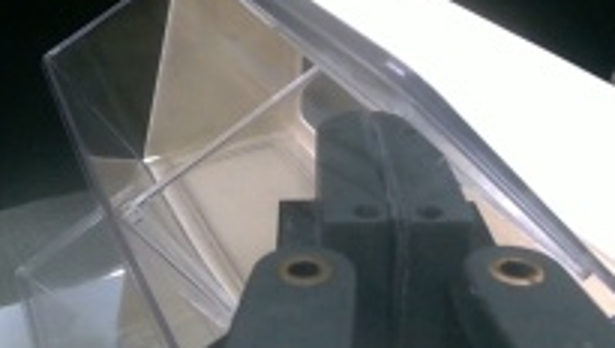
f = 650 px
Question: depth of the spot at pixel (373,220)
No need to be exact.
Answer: 8 cm.

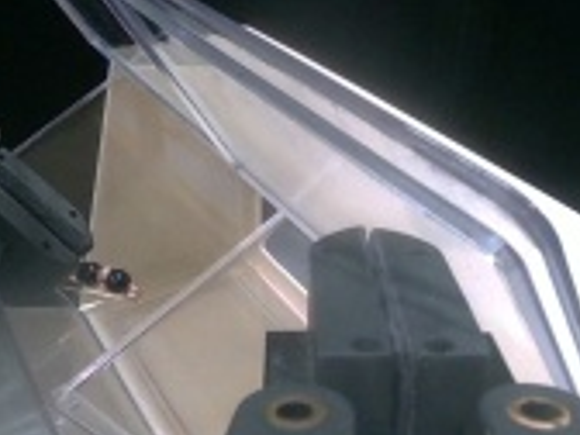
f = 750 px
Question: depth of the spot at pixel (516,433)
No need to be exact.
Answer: 7 cm.

